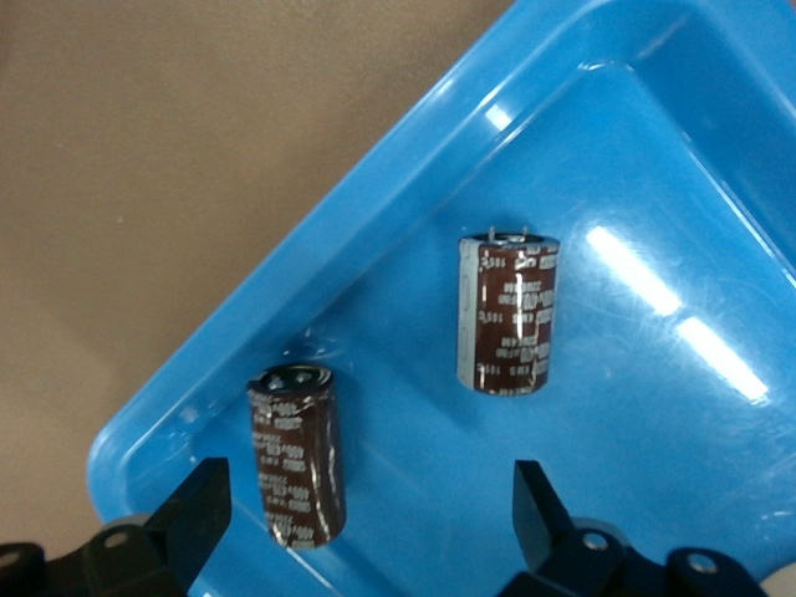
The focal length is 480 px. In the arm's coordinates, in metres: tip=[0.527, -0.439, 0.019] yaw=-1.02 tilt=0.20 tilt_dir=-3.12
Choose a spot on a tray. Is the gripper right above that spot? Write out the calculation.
Tray: at (647, 149)
Going straight down, the gripper lands at: (381, 448)
Error right in the image: about 0.086 m
Error up in the image: about 0.108 m
Image right, in the arm's axes = (cos(yaw), sin(yaw)) = (cos(-1.02), sin(-1.02)) = (0.523, -0.852)
Image up, in the arm's axes = (-sin(yaw), cos(yaw)) = (0.852, 0.523)
Move = error right * image right + error up * image up = 0.086 * (0.523, -0.852) + 0.108 * (0.852, 0.523) = (0.137, -0.017) m
New position = tip + move = (0.527, -0.439) + (0.137, -0.017) = (0.664, -0.456) m
Length of the move = sqrt(0.137^2 + (-0.017)^2) = 0.138 m
Lined up (within 0.02 m)? 0.138 >= 0.02, so no
